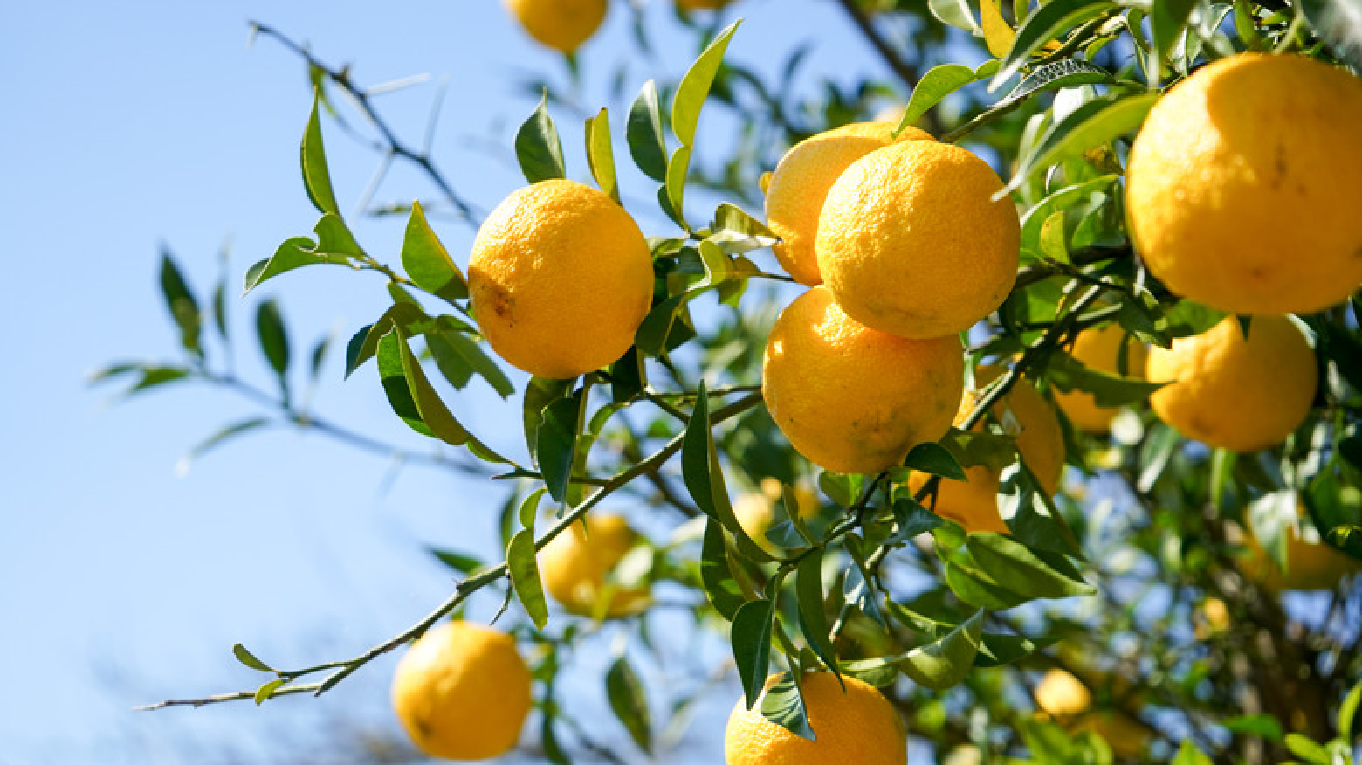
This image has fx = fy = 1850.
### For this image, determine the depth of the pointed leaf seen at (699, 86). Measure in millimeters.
approximately 755 mm

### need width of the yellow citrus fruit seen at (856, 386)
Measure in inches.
approximately 3 in

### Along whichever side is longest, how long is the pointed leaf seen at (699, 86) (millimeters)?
approximately 82 mm

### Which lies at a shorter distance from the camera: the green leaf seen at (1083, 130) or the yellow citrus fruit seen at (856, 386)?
the green leaf

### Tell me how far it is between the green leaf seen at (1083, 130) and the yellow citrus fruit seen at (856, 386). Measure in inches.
approximately 7 in

